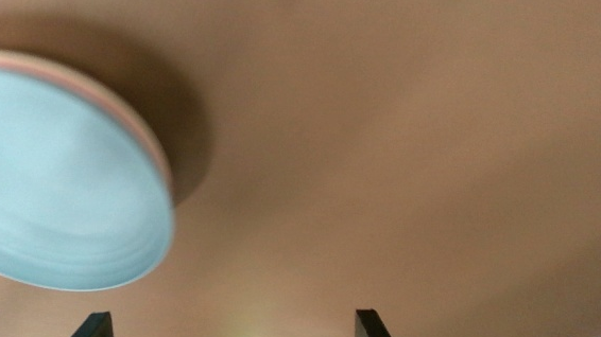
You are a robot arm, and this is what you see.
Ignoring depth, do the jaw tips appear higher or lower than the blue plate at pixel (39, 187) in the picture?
lower

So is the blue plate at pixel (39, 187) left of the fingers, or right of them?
left

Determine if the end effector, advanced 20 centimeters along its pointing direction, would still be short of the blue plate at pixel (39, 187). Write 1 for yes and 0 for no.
0

